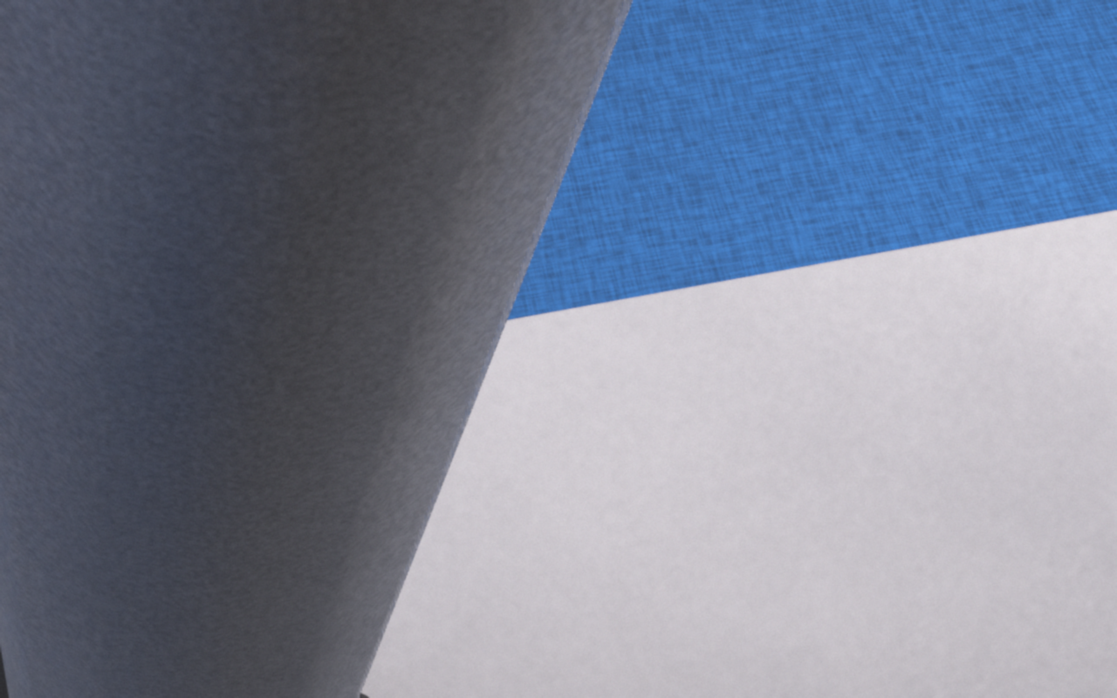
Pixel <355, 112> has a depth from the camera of 11.8cm.
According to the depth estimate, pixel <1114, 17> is 190.6cm from the camera.
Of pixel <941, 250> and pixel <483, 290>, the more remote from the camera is pixel <941, 250>.
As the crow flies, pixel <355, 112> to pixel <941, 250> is 51.9cm.
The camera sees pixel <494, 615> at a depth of 52.9cm.
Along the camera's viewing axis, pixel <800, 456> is 56.0cm out.
